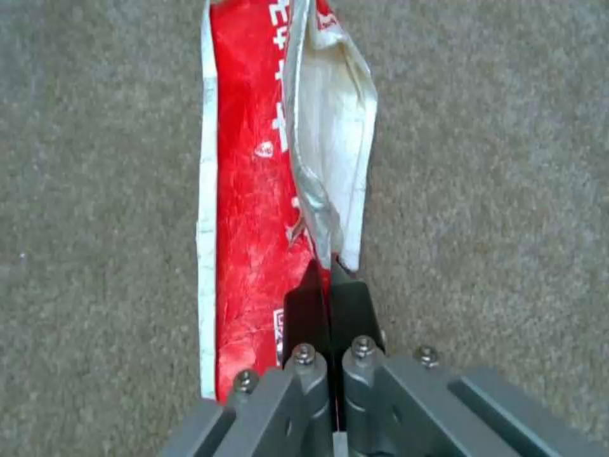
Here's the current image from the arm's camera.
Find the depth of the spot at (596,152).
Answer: 16.8 cm.
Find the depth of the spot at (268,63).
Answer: 15.1 cm.
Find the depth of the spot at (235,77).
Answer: 15.2 cm.
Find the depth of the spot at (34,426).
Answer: 12.2 cm.
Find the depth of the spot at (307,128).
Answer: 12.8 cm.
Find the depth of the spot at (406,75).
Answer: 17.2 cm.
